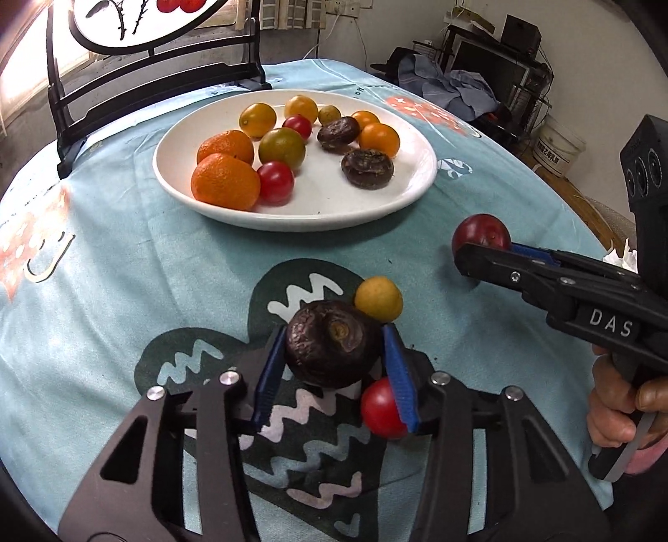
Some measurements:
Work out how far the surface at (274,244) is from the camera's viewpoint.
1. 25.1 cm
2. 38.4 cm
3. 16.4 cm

3.

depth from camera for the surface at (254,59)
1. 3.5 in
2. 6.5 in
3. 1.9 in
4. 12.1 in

4.

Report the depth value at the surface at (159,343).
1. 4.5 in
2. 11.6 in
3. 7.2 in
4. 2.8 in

1.

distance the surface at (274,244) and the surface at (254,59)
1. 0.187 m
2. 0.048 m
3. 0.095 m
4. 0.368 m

4.

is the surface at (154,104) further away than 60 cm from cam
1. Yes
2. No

2.

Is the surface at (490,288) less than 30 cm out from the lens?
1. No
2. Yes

2.

